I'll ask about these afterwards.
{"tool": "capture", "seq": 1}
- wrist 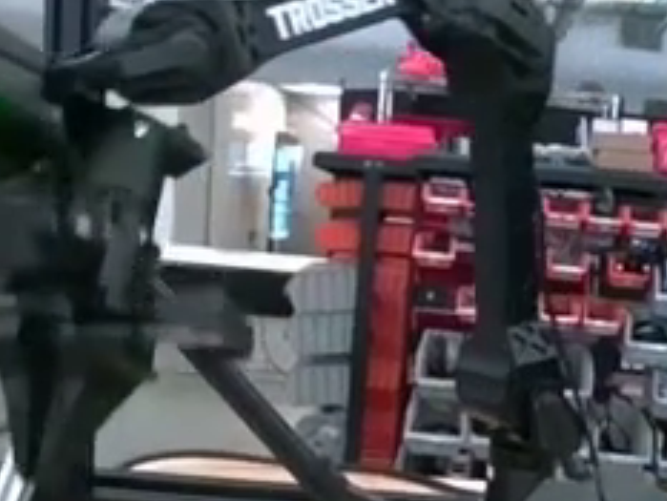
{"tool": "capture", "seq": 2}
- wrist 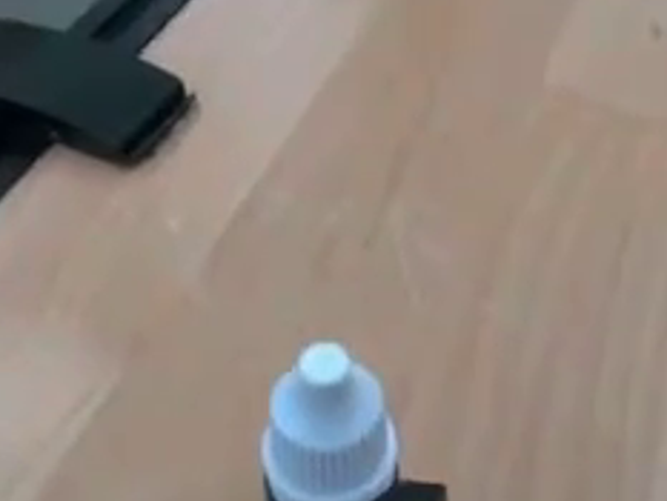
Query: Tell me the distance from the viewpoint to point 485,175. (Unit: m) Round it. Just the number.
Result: 0.2
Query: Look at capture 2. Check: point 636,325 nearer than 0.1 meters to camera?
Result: no
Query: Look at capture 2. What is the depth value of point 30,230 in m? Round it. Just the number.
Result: 0.2
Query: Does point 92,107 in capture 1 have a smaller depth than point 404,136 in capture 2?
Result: no
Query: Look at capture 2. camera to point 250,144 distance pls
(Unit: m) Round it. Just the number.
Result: 0.2
